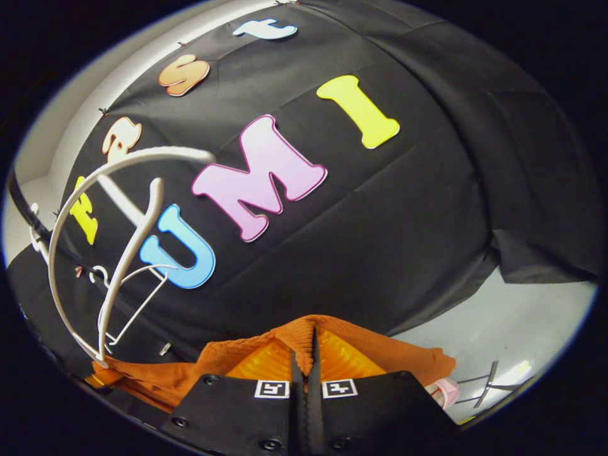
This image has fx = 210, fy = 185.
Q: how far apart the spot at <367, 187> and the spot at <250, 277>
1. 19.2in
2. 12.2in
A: 1
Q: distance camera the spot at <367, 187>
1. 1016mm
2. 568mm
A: 2
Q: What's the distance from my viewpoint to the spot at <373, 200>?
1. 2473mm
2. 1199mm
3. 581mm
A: 3
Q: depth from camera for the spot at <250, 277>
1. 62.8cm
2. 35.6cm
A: 1
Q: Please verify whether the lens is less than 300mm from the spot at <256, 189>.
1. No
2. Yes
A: 1
